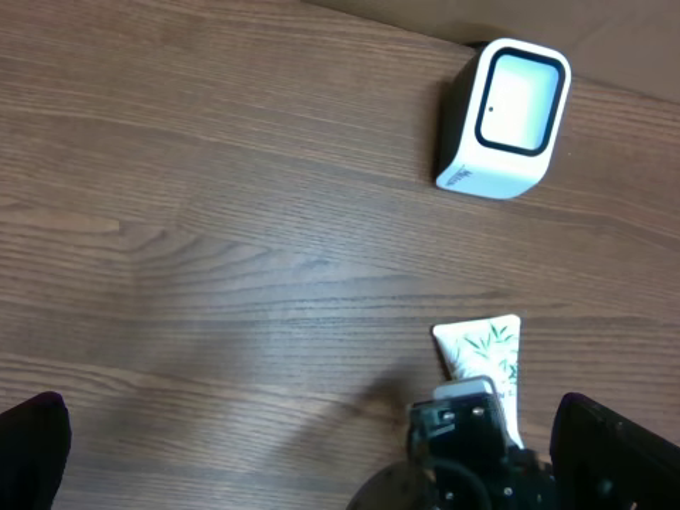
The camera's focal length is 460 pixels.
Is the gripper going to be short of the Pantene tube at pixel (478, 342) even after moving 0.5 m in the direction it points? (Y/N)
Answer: N
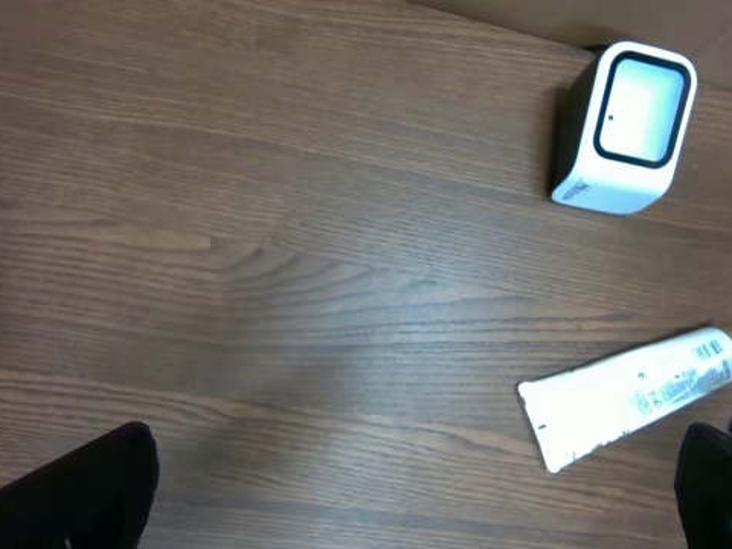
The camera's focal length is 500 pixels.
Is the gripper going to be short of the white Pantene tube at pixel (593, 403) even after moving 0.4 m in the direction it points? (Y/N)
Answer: N
